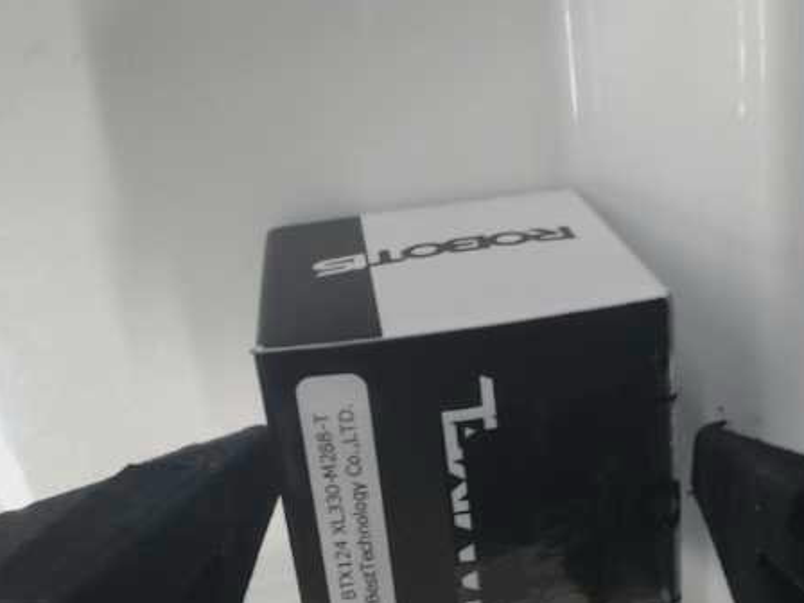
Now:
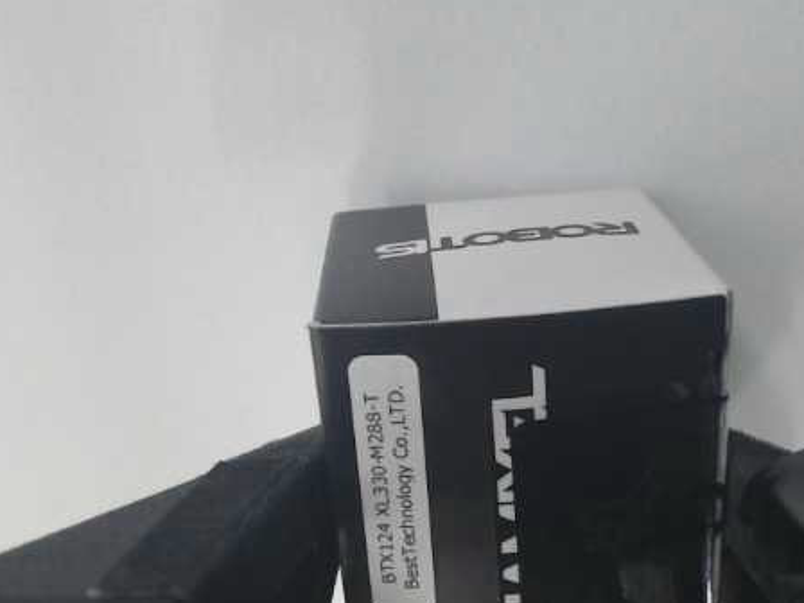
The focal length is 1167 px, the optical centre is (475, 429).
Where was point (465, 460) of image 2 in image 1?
moved
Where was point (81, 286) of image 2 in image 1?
out of view
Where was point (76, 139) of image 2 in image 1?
out of view
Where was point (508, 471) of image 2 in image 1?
moved
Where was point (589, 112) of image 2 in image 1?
out of view
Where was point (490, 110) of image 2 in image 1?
out of view
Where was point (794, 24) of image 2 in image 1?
out of view
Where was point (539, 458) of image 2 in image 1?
moved
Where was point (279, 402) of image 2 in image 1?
out of view
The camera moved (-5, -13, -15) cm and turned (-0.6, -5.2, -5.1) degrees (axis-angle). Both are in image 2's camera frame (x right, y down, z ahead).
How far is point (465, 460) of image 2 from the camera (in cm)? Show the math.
In image 1: it moved, so can't triangulate
Depth ~ 14.0 cm
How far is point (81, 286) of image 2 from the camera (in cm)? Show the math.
In image 1: out of view, so can't triangulate
Depth ~ 18.7 cm
